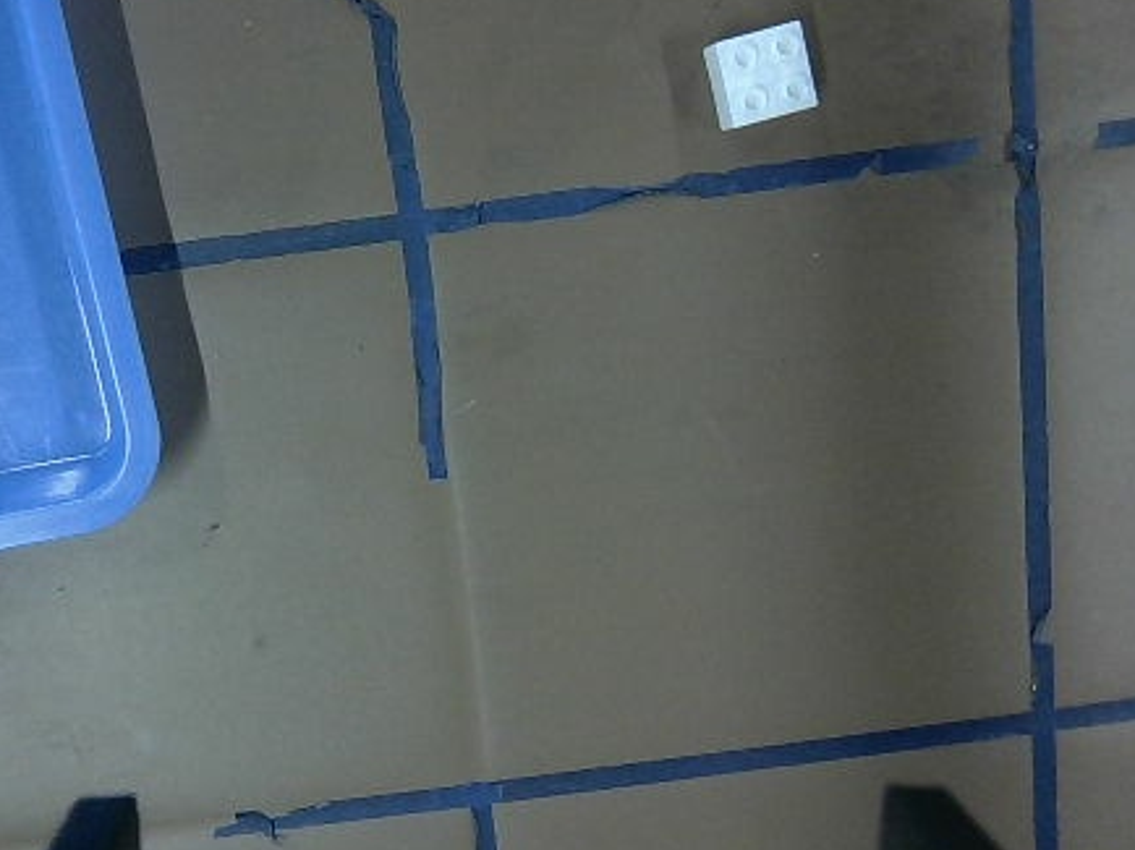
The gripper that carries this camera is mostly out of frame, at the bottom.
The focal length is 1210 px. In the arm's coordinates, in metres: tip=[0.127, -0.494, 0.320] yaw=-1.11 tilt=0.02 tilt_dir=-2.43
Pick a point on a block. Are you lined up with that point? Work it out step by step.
Block: at (759, 71)
Spot straight below the gripper: (442, 433)
Offset right in the image ≈ 0.117 m
Offset up in the image ≈ 0.134 m
Image right, in the arm's axes = (cos(yaw), sin(yaw)) = (cos(-1.11), sin(-1.11)) = (0.445, -0.896)
Image up, in the arm's axes = (-sin(yaw), cos(yaw)) = (0.896, 0.445)
Move = offset right × image right + offset up × image up = 0.117 × (0.445, -0.896) + 0.134 × (0.896, 0.445) = (0.172, -0.045) m
Goal = tip + move = (0.127, -0.494) + (0.172, -0.045) = (0.299, -0.539) m
Length of the move = √(0.172² + (-0.045)²) = 0.178 m
Lined up (within 0.02 m)? 0.178 ≥ 0.02, so no
